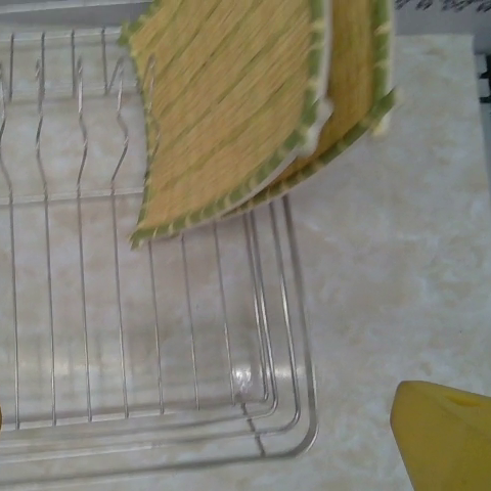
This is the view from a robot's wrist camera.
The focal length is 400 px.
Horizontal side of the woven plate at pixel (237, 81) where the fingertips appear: left
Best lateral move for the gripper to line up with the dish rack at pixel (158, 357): left.
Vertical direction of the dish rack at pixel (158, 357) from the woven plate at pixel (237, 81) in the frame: down
